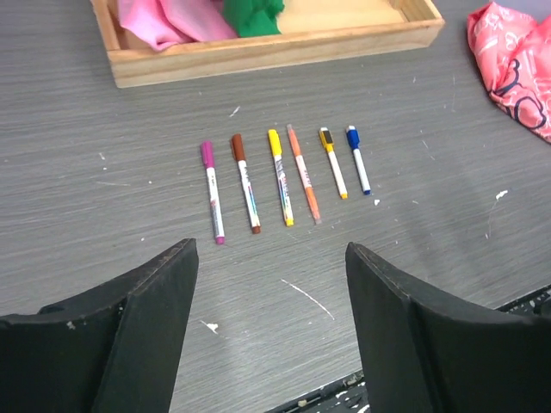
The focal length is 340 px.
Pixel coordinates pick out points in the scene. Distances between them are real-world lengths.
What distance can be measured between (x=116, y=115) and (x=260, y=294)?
29.5 centimetres

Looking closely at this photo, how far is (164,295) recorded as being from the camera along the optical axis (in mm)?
103

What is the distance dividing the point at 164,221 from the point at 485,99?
2.030 ft

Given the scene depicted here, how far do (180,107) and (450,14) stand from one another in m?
0.621

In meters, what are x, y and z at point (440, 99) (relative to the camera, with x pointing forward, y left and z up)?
(0.598, -0.295, 0.194)

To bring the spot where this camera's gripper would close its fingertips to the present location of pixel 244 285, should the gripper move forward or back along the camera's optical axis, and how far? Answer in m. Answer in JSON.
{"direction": "forward", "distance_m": 0.245}

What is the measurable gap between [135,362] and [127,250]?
323mm

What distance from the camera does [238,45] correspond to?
0.465 metres

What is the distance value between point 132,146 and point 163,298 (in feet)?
1.219

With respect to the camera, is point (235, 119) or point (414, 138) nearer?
point (235, 119)

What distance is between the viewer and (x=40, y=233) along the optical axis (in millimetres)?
362

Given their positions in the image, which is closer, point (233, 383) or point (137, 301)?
point (137, 301)

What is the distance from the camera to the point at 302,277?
0.415 metres

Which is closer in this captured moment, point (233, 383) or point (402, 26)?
point (233, 383)

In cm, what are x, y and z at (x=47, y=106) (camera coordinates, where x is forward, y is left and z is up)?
(41.9, 28.6, 12.8)

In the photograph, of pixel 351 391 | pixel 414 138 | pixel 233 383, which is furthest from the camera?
pixel 414 138

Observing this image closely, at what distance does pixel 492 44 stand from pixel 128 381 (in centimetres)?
79.6

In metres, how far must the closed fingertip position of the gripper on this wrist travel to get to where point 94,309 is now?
0.085

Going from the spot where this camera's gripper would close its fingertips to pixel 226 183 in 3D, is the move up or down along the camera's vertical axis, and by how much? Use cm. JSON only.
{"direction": "up", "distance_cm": 4.8}

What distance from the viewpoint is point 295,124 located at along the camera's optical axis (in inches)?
19.70

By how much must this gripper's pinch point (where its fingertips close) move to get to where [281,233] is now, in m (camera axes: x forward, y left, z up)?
(0.281, -0.010, -0.016)

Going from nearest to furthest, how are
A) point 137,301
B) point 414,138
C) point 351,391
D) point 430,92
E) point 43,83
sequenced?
point 137,301
point 351,391
point 43,83
point 414,138
point 430,92

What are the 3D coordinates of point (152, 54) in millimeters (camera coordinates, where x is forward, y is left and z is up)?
(423, 155, 194)

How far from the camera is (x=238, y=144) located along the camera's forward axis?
1.487 ft

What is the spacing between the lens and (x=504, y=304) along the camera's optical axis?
1.547ft

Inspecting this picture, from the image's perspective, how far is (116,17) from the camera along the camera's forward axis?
0.440 meters

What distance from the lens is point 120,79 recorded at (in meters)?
0.438
